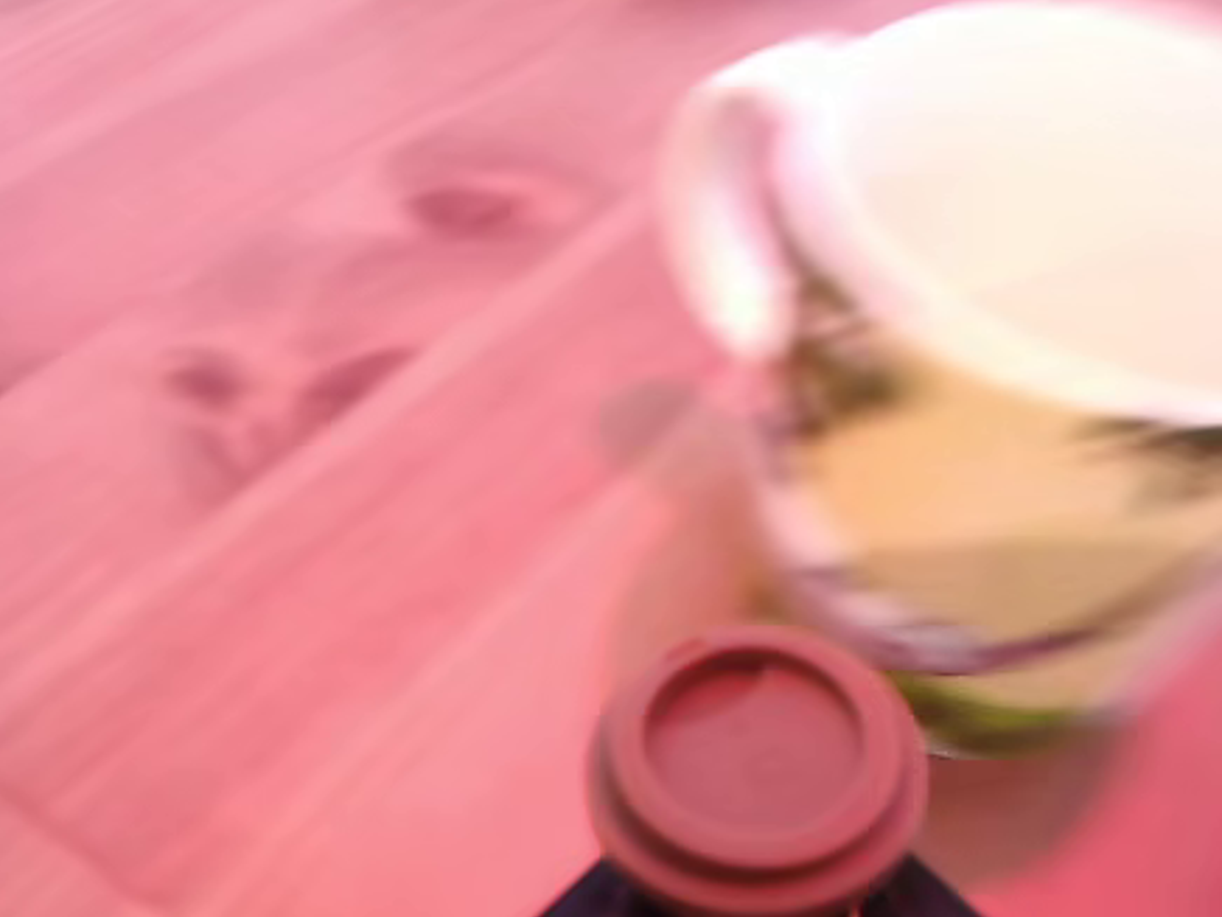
gripper aperture needed for the dark brown capsule located at [758, 783]? A rough figure will do. Write numbers in words. Three centimetres
